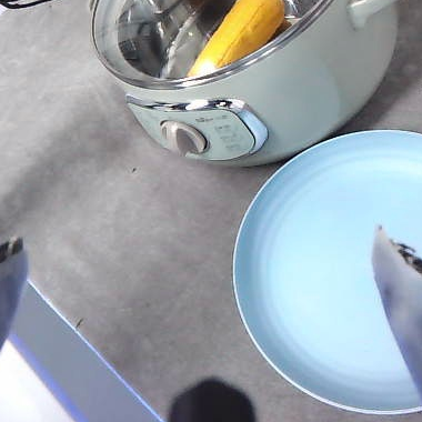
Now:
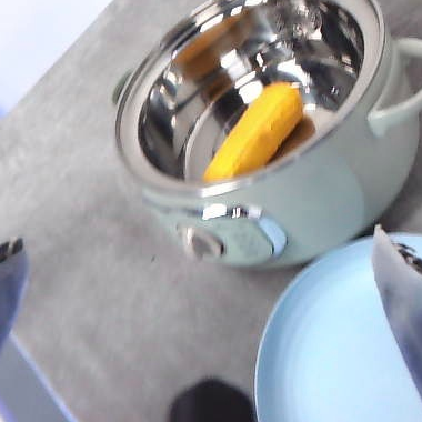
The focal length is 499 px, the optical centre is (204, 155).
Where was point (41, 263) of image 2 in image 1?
[23, 180]
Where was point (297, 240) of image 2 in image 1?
[277, 133]
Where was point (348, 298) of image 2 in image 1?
[323, 191]
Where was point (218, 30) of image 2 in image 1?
out of view
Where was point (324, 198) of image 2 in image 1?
[304, 91]
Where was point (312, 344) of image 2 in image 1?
on the gripper
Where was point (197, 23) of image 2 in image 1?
out of view
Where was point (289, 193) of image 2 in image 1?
[270, 86]
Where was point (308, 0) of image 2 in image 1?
out of view
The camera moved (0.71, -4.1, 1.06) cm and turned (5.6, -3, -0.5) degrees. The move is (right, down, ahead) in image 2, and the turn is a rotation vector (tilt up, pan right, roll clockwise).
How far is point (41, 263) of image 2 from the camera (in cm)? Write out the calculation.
In image 1: (23, 180)
Lens distortion: small
With the camera's turn undone = (23, 180) rotated by (-5.6, 3, 0.5) degrees = (50, 227)
Disparity in y = 227 − 263 = -36 px
Pixels from centre = 227 − 155 = 72 px
Depth = (focal length × move down − pixels from centre × move ahead) / disparity = (499 × (-4.1) − 72 × 1.06) / (-36) = (-2045.9 − 76.32) / (-36) = -2122.22 / (-36) = 59.0 cm
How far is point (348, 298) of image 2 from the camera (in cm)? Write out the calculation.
In image 1: (323, 191)
Lens distortion: small
With the camera's turn undone = (323, 191) rotated by (-5.6, 3, 0.5) degrees = (352, 243)
Disparity in y = 243 − 298 = -55 px
Pixels from centre = 243 − 155 = 88 px
Depth = (focal length × move down − pixels from centre × move ahead) / disparity = (499 × (-4.1) − 88 × 1.06) / (-55) = (-2045.9 − 93.28) / (-55) = -2139.18 / (-55) = 38.9 cm
